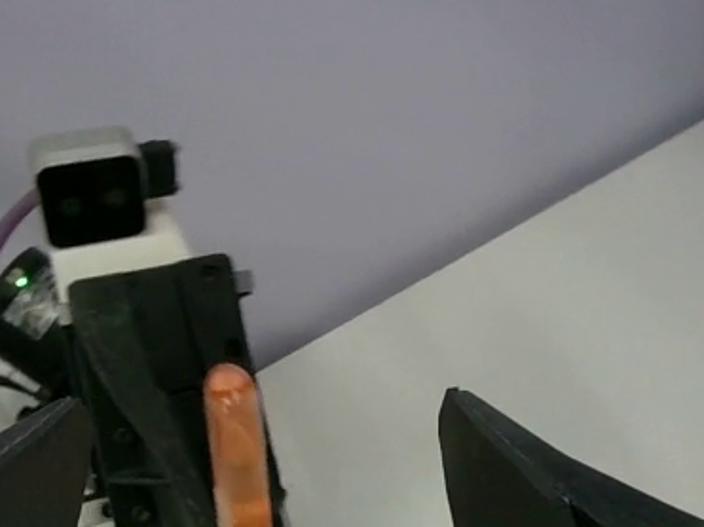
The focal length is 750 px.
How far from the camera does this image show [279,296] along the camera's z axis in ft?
2.71

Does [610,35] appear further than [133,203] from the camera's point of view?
Yes

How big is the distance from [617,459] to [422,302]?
0.905ft

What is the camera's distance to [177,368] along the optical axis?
0.27 metres

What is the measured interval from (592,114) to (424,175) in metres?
0.18

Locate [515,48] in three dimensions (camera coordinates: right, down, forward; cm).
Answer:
(15.3, -20.3, 74.1)

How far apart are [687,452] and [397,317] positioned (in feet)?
1.03

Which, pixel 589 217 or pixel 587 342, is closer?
pixel 587 342

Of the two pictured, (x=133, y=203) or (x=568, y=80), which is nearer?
(x=133, y=203)

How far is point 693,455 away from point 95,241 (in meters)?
0.45

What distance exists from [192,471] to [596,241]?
60.1cm

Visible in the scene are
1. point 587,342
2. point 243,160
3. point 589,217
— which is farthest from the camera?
point 589,217

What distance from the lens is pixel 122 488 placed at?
26.4cm

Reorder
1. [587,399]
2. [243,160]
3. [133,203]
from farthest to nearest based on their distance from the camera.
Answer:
[243,160] > [587,399] > [133,203]

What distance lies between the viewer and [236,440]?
176mm

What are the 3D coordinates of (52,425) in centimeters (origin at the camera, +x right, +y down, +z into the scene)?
(-5.0, 2.7, 12.1)

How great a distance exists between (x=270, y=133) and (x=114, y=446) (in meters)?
0.49

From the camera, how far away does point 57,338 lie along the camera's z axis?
1.110ft

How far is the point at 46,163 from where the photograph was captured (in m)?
0.27

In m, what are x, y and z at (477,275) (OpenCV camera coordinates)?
(0.126, 0.014, 0.782)

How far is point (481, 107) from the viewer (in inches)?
30.07

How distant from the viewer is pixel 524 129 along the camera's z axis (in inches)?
31.09

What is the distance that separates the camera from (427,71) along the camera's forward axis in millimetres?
730
